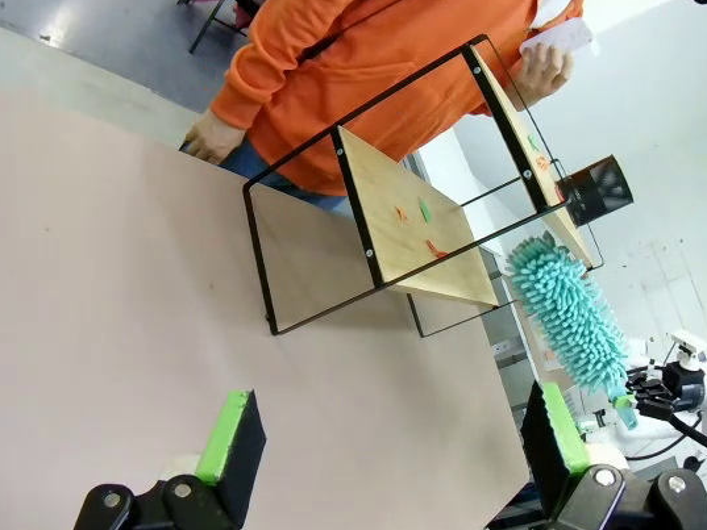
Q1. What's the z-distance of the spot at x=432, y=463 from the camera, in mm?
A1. 712 millimetres

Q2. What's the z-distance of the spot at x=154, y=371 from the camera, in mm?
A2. 404 millimetres

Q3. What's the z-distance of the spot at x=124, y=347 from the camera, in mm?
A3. 389 millimetres

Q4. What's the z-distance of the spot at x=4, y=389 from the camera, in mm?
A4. 279 millimetres

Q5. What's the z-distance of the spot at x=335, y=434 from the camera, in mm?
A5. 564 millimetres

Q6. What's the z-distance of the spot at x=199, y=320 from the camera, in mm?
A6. 479 millimetres

